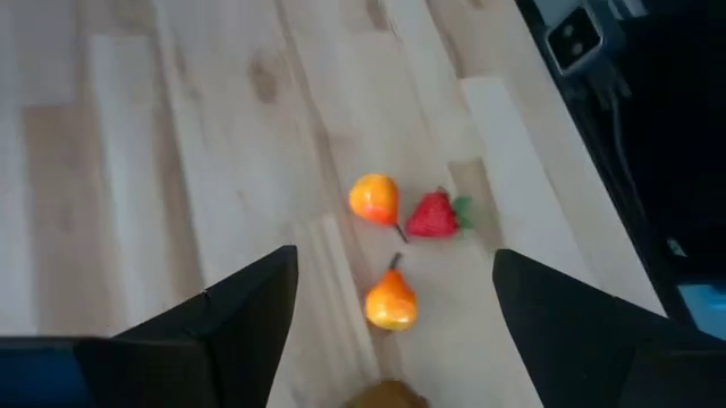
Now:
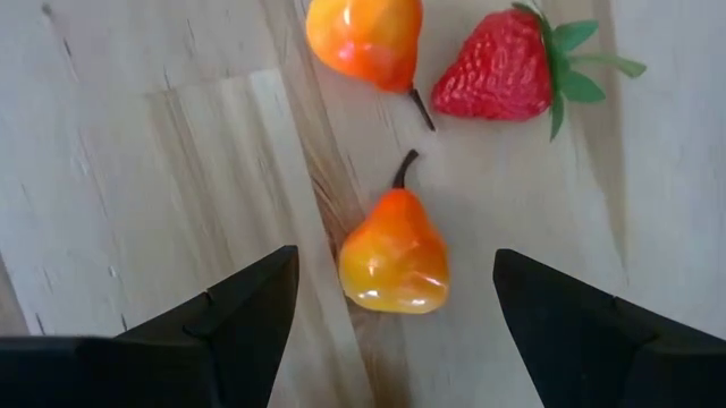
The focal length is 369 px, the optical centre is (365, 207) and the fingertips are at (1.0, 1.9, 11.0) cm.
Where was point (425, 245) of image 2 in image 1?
[405, 292]
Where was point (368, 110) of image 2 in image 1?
[376, 235]
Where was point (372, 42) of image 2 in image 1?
[378, 205]
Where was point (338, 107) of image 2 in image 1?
[362, 233]
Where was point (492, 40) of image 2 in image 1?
[428, 204]
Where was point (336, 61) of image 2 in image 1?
[362, 213]
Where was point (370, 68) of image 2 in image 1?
[377, 216]
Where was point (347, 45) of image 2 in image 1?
[367, 207]
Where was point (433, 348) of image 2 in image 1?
[413, 353]
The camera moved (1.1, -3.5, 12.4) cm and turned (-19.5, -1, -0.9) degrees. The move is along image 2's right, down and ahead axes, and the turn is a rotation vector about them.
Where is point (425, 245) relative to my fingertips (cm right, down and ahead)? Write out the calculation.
In image 1: (405, 292)
Lens distortion: small
With the camera's turn undone = (405, 292) rotated by (19.5, 1, 0.9) degrees = (410, 165)
Disparity in y = 165 - 245 = -80 px
Pixels from centre = 165 - 207 = -42 px
Depth = (focal length * move down - pixels from centre * move ahead) / disparity = (369 * (-3.5) - (-42) * 12.4) / (-80) = (-1291.5 - (-520.8)) / (-80) = -770.7 / (-80) = 9.6 cm
Right of the camera = (x - centre x) * depth / focal length = (425 - 365) * 9.6 / 369 = 1.6 cm
Down from the camera = (y - centre y) * depth / focal length = (245 - 207) * 9.6 / 369 = 1.0 cm
Offset = (right, down, depth) - fingertips = (1.6, 1.0, 9.6) - (1.0, 1.9, 11.0) = (0.6, -0.9, -1.4) cm
Would the fingertips close on that exact spot? maybe
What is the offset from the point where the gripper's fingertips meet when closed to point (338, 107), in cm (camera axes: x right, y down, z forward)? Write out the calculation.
In image 1: (362, 233)
Lens distortion: small
With the camera's turn undone = (362, 233) rotated by (19.5, 1, 0.9) degrees = (369, 105)
Disparity in x = 369 - 338 = 31 px
Pixels from centre = 369 - 365 = 4 px
Depth = (focal length * move right - pixels from centre * move ahead) / disparity = (369 * 1.1 - 4 * 12.4) / 31 = (405.9 - 49.6) / 31 = 356.3 / 31 = 11.5 cm
Right of the camera = (x - centre x) * depth / focal length = (338 - 365) * 11.5 / 369 = -0.8 cm
Down from the camera = (y - centre y) * depth / focal length = (107 - 207) * 11.5 / 369 = -3.1 cm
Offset = (right, down, depth) - fingertips = (-0.8, -3.1, 11.5) - (1.0, 1.9, 11.0) = (-1.8, -5.0, 0.5) cm
Would the fingertips close on that exact spot? no
